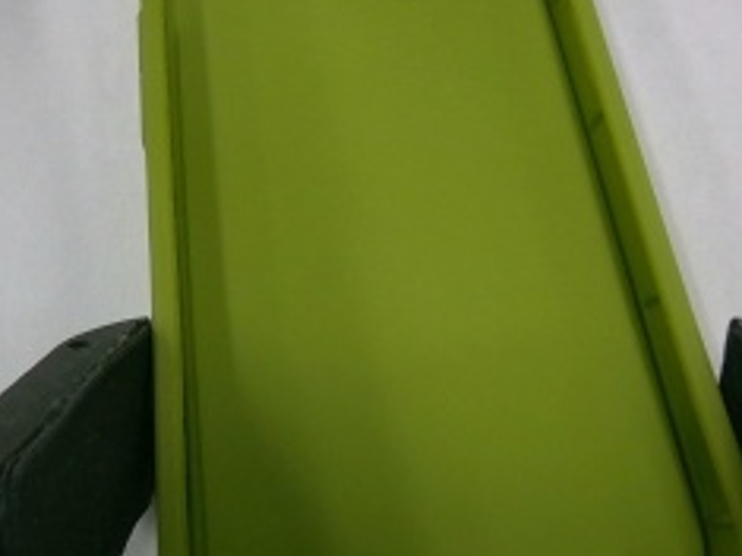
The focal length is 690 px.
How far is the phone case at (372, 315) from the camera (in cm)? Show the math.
True size ≈ 7.0 cm
Edge pixels: (155, 324), (689, 304)
Size in the image = √((689 - 155)² + (324 - 304)²) = 534 px
Depth = focal length · true size / size in the image = 690 · 7.0 / 534 = 9.0 cm
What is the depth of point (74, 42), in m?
0.124
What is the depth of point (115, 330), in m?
0.083
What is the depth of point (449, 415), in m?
0.091
